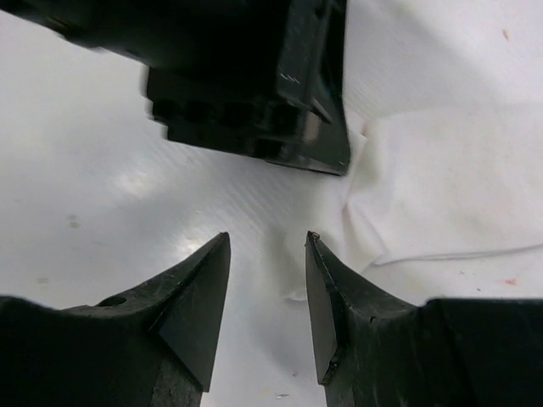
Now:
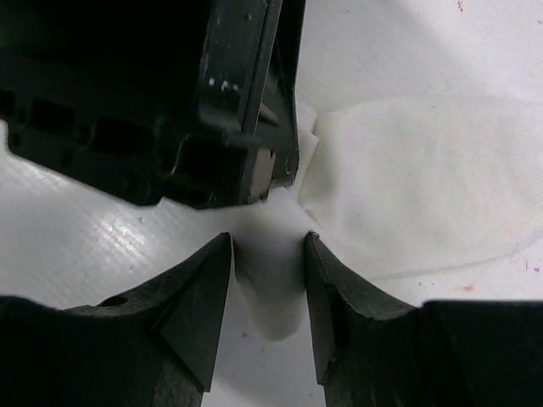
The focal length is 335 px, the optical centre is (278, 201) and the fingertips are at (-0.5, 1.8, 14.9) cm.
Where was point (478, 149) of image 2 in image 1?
[513, 148]
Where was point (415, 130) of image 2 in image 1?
[453, 132]
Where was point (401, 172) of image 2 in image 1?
[440, 168]
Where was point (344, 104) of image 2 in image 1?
[390, 112]
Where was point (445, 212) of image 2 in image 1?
[482, 203]
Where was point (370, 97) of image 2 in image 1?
[413, 107]
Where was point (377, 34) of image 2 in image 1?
[426, 58]
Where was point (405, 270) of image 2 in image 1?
[446, 254]
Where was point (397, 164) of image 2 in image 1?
[436, 161]
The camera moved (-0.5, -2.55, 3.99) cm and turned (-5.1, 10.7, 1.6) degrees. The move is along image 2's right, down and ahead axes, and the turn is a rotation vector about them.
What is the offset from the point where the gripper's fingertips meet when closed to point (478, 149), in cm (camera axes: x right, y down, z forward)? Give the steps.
Same point in image 1: (513, 148)
Lens distortion: small
Corrected for the turn = (513, 148) rotated by (5.1, -10.7, -1.6) degrees = (431, 119)
Parallax in x = 431 − 478 = -47 px
Pixels from centre = 431 − 278 = 153 px
Depth = (focal length × move right − pixels from centre × move ahead) / parallax = (335 × (-0.5) − 153 × 3.99) / (-47) = (-167.5 − 610.47) / (-47) = -777.97 / (-47) = 16.6 cm
Right of the camera ≈ 10.1 cm
Down from the camera ≈ -2.6 cm
Offset = (right, down, depth) − fingertips = (10.1, -2.6, 16.6) − (-0.5, 1.8, 14.9) = (10.6, -4.4, 1.7) cm
Between the fingers? no
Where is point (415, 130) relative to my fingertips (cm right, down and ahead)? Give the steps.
Same point in image 1: (453, 132)
Lens distortion: small
Corrected for the turn = (453, 132) rotated by (5.1, -10.7, -1.6) degrees = (380, 103)
Parallax in x = 380 − 415 = -35 px
Pixels from centre = 380 − 278 = 102 px
Depth = (focal length × move right − pixels from centre × move ahead) / parallax = (335 × (-0.5) − 102 × 3.99) / (-35) = (-167.5 − 406.98) / (-35) = -574.48 / (-35) = 16.4 cm
Right of the camera = (x − centre x) × depth / focal length = (415 − 278) × 16.4 / 335 = 6.7 cm
Down from the camera = (y − centre y) × depth / focal length = (130 − 201) × 16.4 / 335 = -3.5 cm
Offset = (right, down, depth) − fingertips = (6.7, -3.5, 16.4) − (-0.5, 1.8, 14.9) = (7.2, -5.3, 1.5) cm
Between the fingers? no
